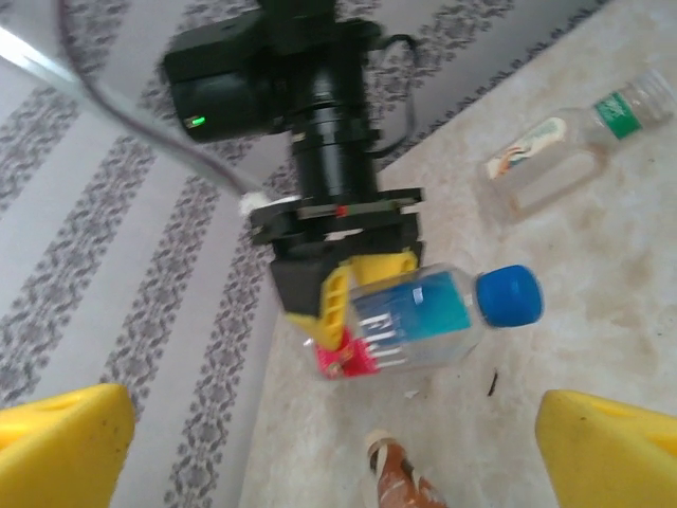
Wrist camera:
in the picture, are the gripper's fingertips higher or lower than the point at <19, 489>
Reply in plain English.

In the picture, the gripper's fingertips appear higher than the point at <19, 489>.

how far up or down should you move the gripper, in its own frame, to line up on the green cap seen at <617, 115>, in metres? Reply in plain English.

Estimate: 0.028 metres up.

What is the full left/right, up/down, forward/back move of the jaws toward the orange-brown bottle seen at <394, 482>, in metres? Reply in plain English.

0.051 metres to the right, 0.251 metres down and 0.161 metres forward to get there.

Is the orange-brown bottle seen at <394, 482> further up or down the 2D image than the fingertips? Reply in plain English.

In the 2D image, the orange-brown bottle seen at <394, 482> appears further down.

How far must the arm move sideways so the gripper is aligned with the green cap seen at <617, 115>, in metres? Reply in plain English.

Estimate: 0.235 metres to the right.

